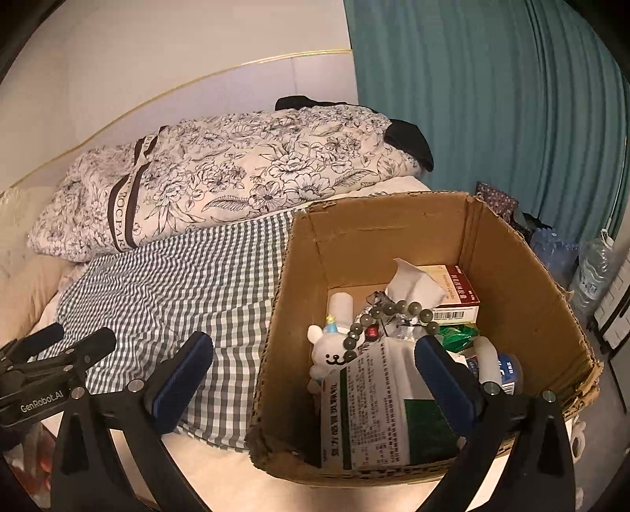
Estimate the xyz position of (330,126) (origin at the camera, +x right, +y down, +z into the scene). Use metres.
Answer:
(0.051, -0.451, 0.704)

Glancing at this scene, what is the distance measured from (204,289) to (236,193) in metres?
0.30

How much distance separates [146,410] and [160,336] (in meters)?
0.37

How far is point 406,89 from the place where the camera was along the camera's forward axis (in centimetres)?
106.2

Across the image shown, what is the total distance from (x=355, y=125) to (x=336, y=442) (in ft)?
2.75

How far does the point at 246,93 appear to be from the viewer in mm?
1038

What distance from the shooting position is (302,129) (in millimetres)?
703

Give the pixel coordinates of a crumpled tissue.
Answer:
[414, 284]

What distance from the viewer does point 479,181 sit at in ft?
4.70

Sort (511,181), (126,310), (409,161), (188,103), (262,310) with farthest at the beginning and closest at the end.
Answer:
1. (511,181)
2. (188,103)
3. (409,161)
4. (126,310)
5. (262,310)

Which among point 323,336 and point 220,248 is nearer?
point 323,336

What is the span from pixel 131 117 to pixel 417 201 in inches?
67.94

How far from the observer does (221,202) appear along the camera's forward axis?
60.8cm

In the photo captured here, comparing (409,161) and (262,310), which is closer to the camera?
(262,310)

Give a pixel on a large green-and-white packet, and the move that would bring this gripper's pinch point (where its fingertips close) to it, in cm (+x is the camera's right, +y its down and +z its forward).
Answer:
[373,418], offset (3.0, 4.6, -2.0)

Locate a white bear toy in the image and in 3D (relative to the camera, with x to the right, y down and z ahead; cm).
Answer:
(328, 353), at (1.2, 7.9, 20.8)

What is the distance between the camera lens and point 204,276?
47.0cm

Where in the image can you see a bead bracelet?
(388, 308)

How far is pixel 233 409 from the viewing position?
0.24 meters

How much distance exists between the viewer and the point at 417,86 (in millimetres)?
1040

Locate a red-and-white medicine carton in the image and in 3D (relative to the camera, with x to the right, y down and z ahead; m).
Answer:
(459, 293), at (0.170, 0.034, 0.250)

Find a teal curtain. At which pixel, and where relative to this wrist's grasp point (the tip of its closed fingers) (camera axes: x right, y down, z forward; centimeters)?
(491, 118), offset (120.6, -103.3, 97.2)

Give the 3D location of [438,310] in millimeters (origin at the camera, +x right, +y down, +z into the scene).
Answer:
(135, 50, 241)
